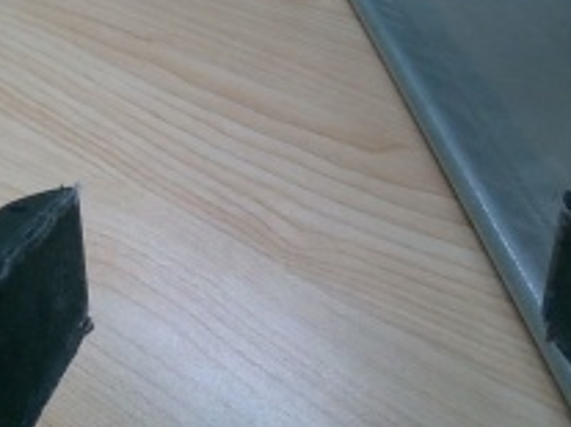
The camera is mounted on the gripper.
i need the depth for the spot at 4,194
Roughly is fine. Tell me briefly.
21 cm from the camera.

What's the depth to the spot at 233,381? Roughly is fine. Tell me briefly.
That's 16 cm.

How far is the spot at 304,12 from me, looking through this camera? Roughly is fine. Tell me briefly.
It's roughly 32 cm from the lens.

I want the depth gap: how far behind the spot at 313,337 is the spot at 136,183? Roughly is fine. Tell me briefly.
Roughly 4 cm.

Depth estimate for the spot at 348,188, please. Roughly is fine. Tell me briefly.
22 cm or so.

Any idea how far the spot at 313,337 is from the spot at 136,183? Roughly is fine. Tell me briefly.
Close to 9 cm.

